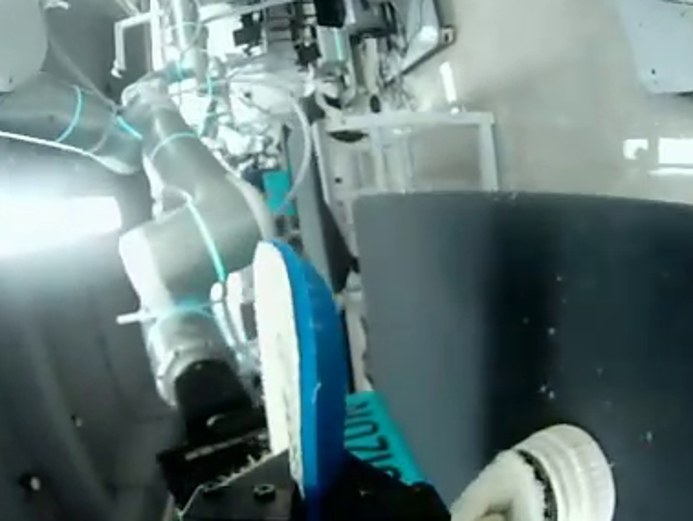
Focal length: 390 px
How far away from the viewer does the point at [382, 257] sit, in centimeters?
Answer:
57.9
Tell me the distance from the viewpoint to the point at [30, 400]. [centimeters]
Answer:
220.0
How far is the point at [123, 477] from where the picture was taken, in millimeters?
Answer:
3238
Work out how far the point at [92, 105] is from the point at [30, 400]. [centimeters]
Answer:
306.5
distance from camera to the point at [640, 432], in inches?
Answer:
5.1
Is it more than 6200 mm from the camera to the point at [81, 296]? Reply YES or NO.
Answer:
NO
